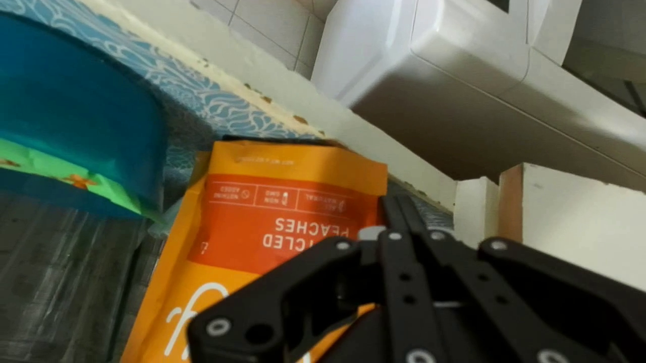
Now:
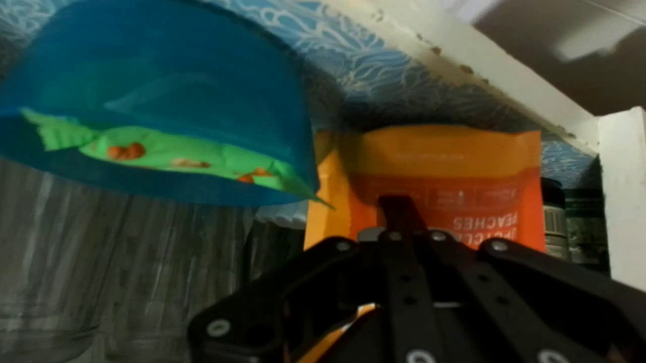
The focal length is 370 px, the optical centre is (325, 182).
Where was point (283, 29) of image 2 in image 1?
[130, 61]
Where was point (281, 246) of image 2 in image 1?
hidden
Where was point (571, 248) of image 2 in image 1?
hidden
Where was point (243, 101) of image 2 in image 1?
[61, 114]
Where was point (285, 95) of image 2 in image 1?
[122, 116]
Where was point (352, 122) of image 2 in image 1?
hidden
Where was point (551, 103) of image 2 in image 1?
[400, 161]
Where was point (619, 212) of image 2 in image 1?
hidden
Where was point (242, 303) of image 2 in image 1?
on the gripper
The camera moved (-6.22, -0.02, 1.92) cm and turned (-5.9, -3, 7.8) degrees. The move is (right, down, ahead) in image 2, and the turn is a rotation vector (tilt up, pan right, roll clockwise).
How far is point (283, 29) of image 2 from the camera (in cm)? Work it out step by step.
Same point in image 1: (130, 61)
Lens distortion: small
With the camera's turn undone = (130, 61) rotated by (5.9, 3, -7.8) degrees = (131, 48)
Parallax in x = 131 − 283 = -152 px
Pixels from centre = 131 − 325 = -194 px
Depth = (focal length × move right − pixels from centre × move ahead) ÷ parallax = (370 × (-6.22) − (-194) × 1.92) ÷ (-152) = (-2301.4 − (-372.48)) ÷ (-152) = -1928.92 ÷ (-152) = 12.7 cm
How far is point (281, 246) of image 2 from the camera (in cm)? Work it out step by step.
Same point in image 1: hidden, so can't triangulate
Depth by eye ≈ 34.6 cm
